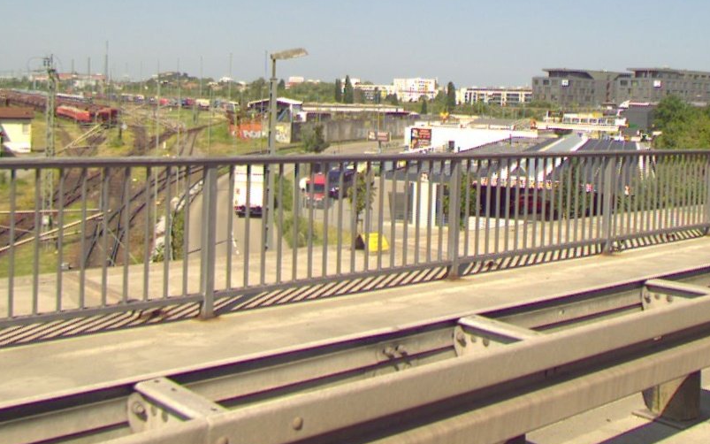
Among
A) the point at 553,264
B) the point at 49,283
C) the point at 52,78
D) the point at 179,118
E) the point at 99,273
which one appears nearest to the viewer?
the point at 553,264

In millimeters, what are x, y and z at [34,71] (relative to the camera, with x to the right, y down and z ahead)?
(-18899, -8531, 50722)

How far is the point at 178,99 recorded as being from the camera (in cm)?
7555

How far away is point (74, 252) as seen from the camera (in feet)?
172

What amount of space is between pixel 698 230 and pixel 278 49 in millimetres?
10361

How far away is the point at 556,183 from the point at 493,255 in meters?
1.10

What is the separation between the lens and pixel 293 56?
61.0 ft

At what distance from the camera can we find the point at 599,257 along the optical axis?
8.40 meters

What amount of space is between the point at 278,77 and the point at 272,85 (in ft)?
0.72

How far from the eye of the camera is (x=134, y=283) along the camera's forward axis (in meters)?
44.6

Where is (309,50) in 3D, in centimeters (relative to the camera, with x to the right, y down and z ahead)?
(-100, -358, 1880)

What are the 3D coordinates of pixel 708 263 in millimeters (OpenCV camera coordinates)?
(3310, 355, 8394)

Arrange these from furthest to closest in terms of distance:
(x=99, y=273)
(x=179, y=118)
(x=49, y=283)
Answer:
1. (x=179, y=118)
2. (x=99, y=273)
3. (x=49, y=283)

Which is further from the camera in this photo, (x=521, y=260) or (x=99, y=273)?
(x=99, y=273)

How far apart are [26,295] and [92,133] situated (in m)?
15.4

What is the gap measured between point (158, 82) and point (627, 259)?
41080 mm

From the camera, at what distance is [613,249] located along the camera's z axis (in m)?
8.78

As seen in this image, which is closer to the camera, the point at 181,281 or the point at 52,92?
the point at 181,281

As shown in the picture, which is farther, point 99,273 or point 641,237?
point 99,273

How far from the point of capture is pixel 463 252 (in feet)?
27.2

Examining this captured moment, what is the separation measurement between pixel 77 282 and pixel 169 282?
18.4 ft

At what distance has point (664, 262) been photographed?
27.4ft

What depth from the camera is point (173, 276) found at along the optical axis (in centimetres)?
4484
